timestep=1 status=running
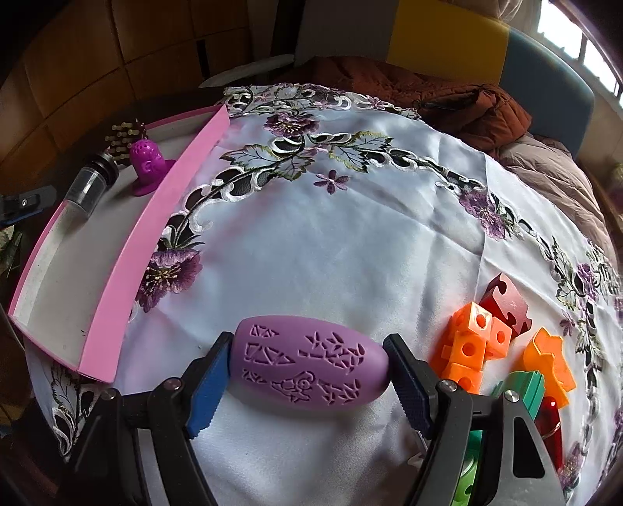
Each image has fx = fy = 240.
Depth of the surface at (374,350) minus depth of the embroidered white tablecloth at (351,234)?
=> -0.060 m
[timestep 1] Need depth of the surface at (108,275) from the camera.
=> 0.137 m
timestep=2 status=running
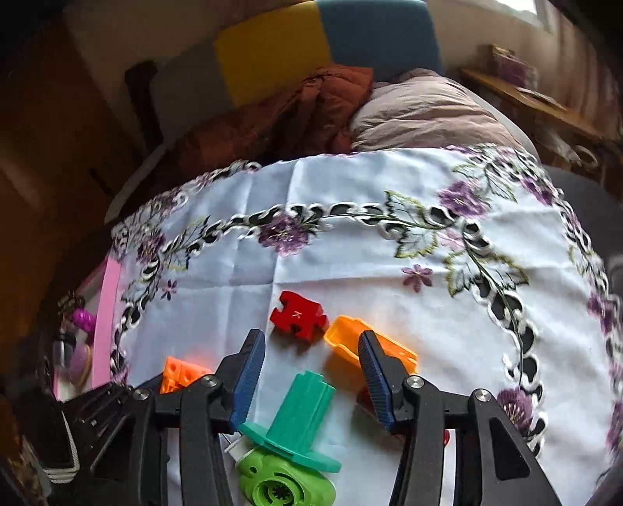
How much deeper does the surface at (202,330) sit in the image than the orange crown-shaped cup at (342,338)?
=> 0.048 m
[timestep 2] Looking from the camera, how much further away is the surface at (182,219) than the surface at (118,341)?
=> 0.099 m
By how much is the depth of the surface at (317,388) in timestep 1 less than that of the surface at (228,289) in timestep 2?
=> 0.143 m
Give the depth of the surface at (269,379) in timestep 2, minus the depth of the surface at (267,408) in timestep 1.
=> 0.072 m
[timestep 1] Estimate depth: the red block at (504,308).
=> 0.121 m
